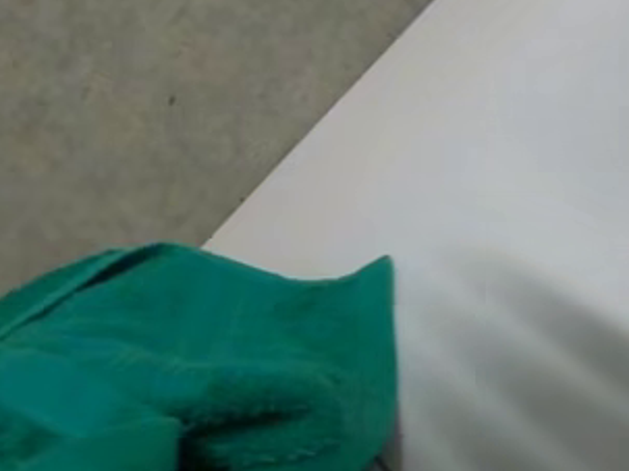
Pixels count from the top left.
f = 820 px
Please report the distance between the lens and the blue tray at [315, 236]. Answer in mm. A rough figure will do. No blue tray in view, so I can't say.
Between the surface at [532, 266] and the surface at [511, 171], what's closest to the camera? The surface at [532, 266]
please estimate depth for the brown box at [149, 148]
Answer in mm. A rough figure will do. I don't see the brown box anywhere in the frame.
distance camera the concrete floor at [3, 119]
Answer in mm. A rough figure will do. 613 millimeters
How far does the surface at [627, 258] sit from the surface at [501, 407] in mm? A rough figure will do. 72 millimeters
